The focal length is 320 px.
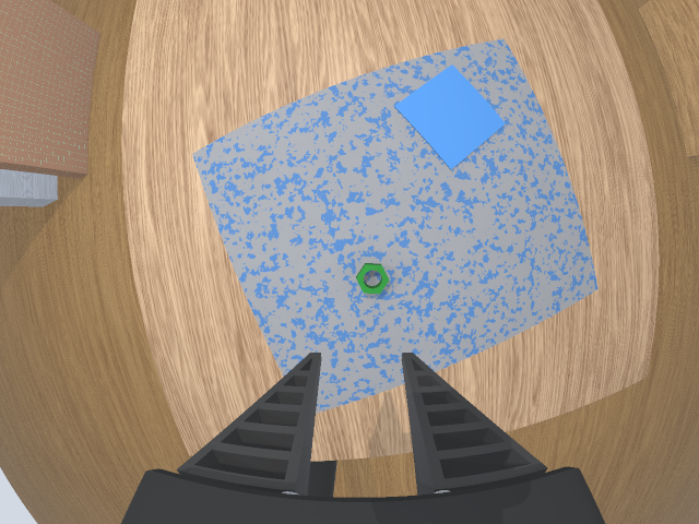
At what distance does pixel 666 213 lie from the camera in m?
0.936

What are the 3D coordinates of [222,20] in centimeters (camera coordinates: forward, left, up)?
(33.5, 18.3, 34.7)

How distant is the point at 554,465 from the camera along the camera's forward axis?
42.66 inches

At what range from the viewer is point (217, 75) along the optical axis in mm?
345

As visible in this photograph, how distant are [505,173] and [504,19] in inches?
9.49

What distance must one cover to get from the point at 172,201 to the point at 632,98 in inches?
28.45

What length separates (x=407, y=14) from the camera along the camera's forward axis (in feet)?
1.073

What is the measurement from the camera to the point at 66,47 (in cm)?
74.5

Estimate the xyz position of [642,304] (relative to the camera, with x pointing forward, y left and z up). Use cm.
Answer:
(35.4, -47.5, -6.8)

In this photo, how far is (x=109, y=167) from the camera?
1015 mm

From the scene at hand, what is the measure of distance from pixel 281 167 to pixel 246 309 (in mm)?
178

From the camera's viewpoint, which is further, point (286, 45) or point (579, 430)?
point (579, 430)

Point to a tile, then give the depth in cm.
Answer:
[450, 116], 33.9 cm

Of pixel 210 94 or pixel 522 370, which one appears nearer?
pixel 210 94

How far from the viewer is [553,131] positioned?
0.336m

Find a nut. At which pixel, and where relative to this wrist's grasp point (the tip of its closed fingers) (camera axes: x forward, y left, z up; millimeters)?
(377, 286), offset (220, -26, 14)

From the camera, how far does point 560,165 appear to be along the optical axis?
1.116ft

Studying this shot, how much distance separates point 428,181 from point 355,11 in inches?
10.07
